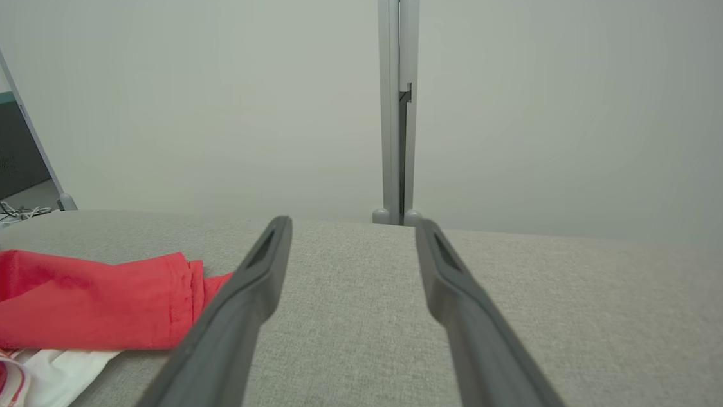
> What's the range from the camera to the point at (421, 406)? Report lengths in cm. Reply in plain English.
The distance between the lens and the point at (421, 406) is 19.1 centimetres.
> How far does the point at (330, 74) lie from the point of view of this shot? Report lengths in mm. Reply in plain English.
From where the picture was taken, the point at (330, 74) is about 598 millimetres away.
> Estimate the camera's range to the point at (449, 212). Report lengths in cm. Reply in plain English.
Measured from the camera, the point at (449, 212) is 66.7 centimetres away.
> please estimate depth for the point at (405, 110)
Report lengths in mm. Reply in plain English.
The point at (405, 110) appears at a camera distance of 609 millimetres.
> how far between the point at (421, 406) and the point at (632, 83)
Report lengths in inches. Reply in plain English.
As the crow flies, the point at (421, 406) to the point at (632, 83) is 23.3 inches.
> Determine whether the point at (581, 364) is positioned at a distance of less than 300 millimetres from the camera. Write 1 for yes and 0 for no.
1
